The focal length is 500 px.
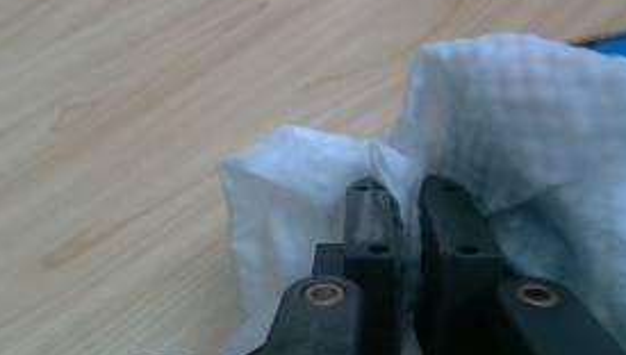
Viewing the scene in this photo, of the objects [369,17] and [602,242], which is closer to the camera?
[602,242]

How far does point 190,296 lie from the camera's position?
0.163m

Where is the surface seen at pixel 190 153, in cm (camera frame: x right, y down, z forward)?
(-4.7, -0.9, 19.7)

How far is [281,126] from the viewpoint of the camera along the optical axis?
202 mm

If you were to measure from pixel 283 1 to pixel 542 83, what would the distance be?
0.609 ft

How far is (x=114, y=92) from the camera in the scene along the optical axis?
220 millimetres

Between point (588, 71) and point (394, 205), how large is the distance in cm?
4.1

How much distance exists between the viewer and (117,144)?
203mm

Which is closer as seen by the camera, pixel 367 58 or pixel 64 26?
pixel 367 58

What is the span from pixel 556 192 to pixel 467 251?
19 millimetres

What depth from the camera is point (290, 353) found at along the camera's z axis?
0.060 meters

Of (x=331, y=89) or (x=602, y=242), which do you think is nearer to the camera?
(x=602, y=242)

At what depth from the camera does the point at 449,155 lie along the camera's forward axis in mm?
98

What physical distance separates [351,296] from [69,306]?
0.128 m

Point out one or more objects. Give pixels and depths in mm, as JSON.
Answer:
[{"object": "white wet wipe", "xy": [577, 190], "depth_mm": 76}]

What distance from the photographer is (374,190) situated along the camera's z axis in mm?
99

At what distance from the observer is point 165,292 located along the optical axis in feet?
0.541

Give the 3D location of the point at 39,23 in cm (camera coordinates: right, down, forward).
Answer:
(-13.0, -7.3, 25.1)
